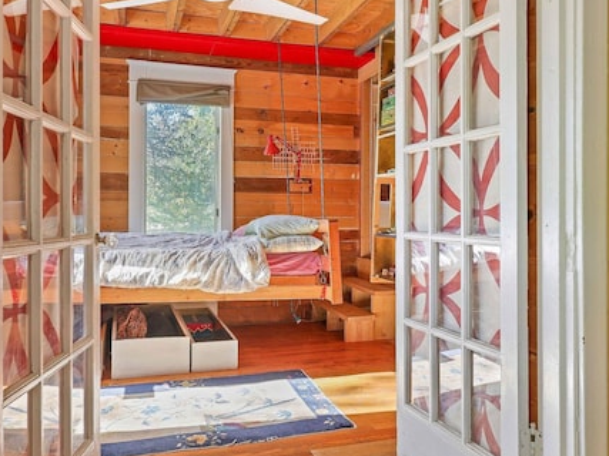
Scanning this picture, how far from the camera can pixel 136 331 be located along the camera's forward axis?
11.6 feet

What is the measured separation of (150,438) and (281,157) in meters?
3.28

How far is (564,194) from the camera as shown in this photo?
1373mm

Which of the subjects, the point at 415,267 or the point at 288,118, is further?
the point at 288,118

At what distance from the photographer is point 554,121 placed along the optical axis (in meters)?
1.40

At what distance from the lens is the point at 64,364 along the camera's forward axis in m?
1.50

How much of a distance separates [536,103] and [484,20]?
38 cm

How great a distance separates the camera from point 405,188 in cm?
217

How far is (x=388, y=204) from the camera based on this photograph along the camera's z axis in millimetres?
4523

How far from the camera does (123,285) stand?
3312mm

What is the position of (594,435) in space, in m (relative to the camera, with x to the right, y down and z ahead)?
(0.75, 0.53, 1.37)

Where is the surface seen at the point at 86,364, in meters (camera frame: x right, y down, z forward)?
(-0.71, 0.44, 1.71)

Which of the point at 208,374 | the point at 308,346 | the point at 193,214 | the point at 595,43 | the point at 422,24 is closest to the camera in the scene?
the point at 595,43

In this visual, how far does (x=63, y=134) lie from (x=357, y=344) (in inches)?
118

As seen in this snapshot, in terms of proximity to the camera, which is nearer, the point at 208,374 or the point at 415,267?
the point at 415,267

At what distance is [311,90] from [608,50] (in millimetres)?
4077

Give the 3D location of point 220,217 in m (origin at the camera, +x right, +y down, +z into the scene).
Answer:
(-0.80, -0.10, 4.97)

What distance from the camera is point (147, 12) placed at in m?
4.54

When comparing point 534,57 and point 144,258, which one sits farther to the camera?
point 144,258

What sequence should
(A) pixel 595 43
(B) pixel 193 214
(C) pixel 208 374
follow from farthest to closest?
(B) pixel 193 214 → (C) pixel 208 374 → (A) pixel 595 43

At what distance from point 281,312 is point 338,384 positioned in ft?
6.48

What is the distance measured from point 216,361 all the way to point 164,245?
0.91 meters

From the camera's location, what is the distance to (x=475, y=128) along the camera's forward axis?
176 centimetres
